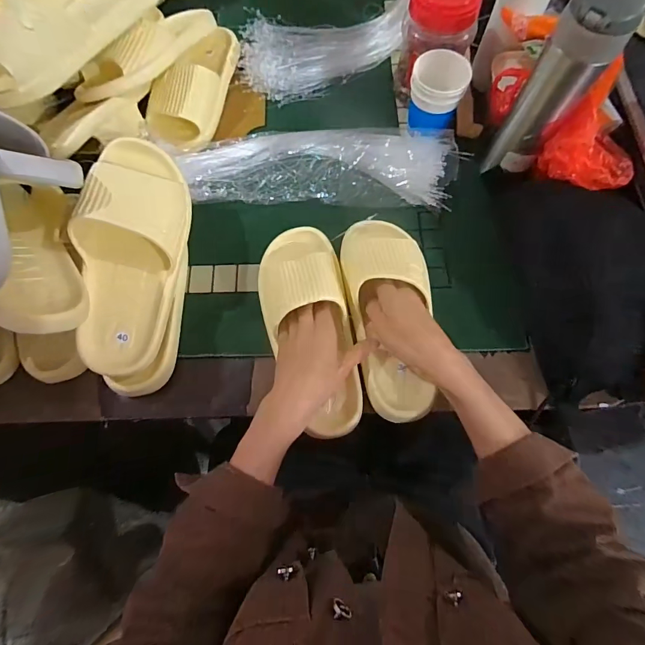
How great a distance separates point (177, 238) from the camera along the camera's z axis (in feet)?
1.377

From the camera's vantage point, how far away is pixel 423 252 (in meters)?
0.508

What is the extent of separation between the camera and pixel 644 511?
1057 mm

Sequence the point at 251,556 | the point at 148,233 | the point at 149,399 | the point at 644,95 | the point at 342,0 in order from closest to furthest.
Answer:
1. the point at 251,556
2. the point at 148,233
3. the point at 149,399
4. the point at 644,95
5. the point at 342,0

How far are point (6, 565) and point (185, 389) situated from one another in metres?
0.239

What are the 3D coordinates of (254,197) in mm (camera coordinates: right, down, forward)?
(-93, -171, 520)

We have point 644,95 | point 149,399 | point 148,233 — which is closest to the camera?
point 148,233

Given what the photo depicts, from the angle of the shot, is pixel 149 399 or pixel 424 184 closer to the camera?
pixel 149 399

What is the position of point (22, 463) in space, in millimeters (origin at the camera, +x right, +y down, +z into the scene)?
(-373, 175, 471)

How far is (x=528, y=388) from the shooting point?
44.5 cm

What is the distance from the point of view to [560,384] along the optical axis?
1.413ft

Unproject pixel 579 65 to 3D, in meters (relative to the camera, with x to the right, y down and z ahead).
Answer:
(0.262, -0.262, 0.387)

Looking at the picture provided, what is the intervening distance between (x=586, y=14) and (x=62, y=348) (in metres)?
0.656

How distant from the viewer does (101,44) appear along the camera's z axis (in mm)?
475

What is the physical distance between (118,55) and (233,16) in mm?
292

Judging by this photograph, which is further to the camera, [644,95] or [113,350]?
[644,95]

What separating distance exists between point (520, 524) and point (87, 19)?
72.2cm

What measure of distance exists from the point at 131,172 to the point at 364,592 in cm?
46.4

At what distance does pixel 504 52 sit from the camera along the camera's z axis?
536mm

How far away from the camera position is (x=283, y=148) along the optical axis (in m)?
0.534

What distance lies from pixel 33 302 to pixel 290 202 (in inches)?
12.67

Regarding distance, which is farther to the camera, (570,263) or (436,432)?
(436,432)

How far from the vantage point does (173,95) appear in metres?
0.562
